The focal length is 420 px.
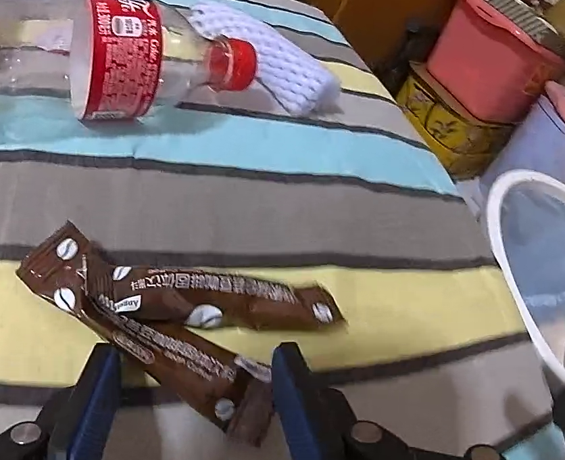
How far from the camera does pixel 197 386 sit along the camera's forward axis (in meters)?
0.12

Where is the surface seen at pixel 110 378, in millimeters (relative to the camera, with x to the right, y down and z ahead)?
(-43, 38, 95)

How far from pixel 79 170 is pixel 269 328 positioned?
10.2 centimetres

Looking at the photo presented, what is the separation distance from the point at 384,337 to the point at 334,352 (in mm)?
29

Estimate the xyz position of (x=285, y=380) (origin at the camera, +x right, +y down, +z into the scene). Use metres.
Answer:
(0.002, 0.038, 0.101)

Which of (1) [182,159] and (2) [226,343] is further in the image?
(1) [182,159]

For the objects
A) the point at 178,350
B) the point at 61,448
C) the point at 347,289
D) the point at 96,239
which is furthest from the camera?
the point at 347,289

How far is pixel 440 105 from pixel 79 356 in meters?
0.79

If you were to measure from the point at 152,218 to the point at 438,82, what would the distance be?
2.559 ft

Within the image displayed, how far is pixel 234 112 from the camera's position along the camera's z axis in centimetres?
22.9

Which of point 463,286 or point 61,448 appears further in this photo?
point 463,286

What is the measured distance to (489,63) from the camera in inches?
26.27

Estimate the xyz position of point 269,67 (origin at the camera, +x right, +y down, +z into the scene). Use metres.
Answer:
(-0.005, -0.101, 0.245)

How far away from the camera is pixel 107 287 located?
12.0 cm

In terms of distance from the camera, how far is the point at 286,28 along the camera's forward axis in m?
0.36

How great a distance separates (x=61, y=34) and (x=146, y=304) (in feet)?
0.39

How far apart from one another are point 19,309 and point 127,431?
0.05 meters

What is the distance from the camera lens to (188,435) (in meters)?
0.11

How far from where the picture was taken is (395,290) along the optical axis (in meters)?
0.19

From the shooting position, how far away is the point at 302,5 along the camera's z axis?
0.42 metres

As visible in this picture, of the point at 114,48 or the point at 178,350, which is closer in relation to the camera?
the point at 178,350

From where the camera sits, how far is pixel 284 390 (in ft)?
0.33

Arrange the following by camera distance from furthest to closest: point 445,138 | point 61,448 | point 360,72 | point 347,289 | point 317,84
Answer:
1. point 445,138
2. point 360,72
3. point 317,84
4. point 347,289
5. point 61,448
